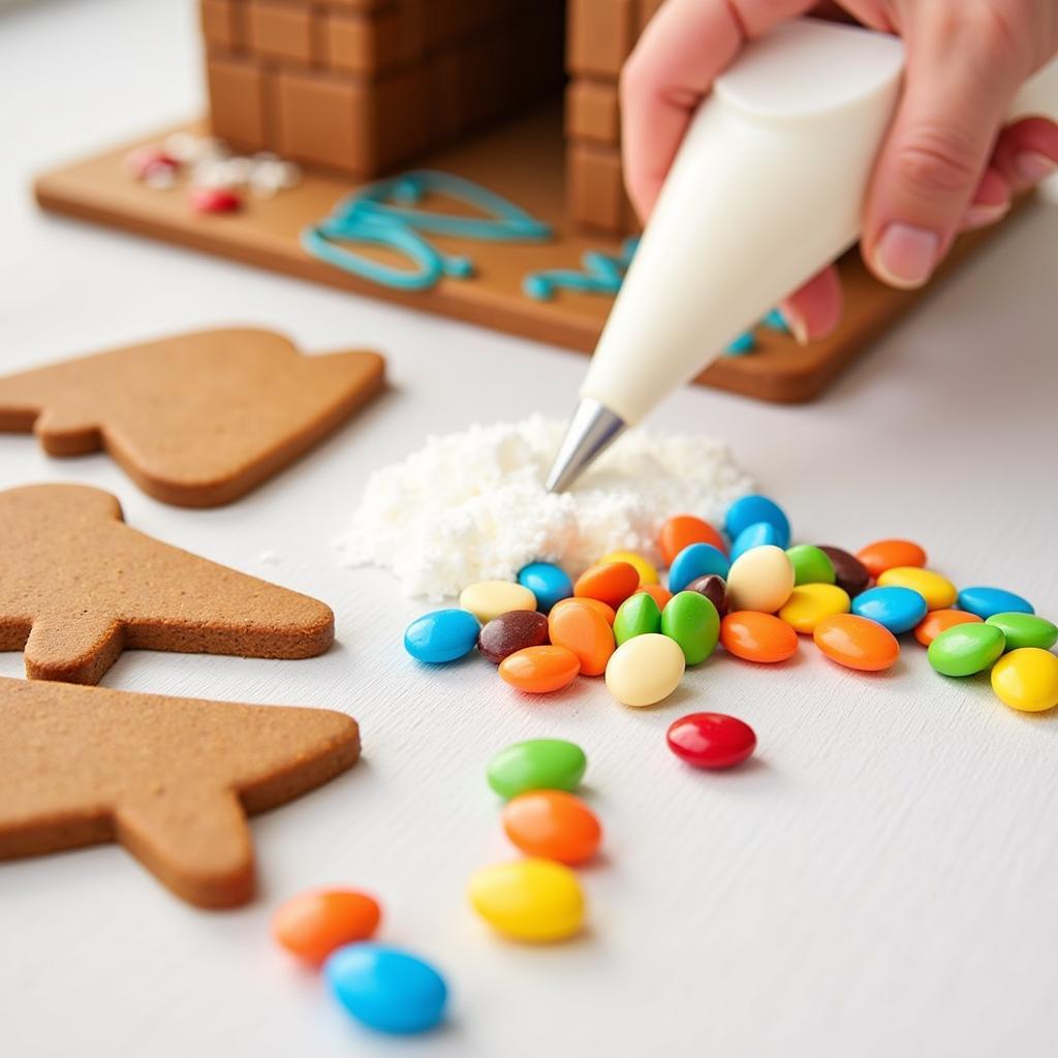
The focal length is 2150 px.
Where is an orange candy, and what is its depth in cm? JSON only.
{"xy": [323, 922], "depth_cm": 26.1}
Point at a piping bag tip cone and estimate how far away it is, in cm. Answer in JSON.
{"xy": [583, 442], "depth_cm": 34.8}
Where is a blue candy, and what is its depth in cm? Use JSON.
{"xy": [386, 987], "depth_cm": 25.3}
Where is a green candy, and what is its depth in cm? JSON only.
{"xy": [536, 767], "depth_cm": 28.5}
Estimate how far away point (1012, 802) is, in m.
0.289
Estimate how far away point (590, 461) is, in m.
0.349
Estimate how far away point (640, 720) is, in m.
0.305
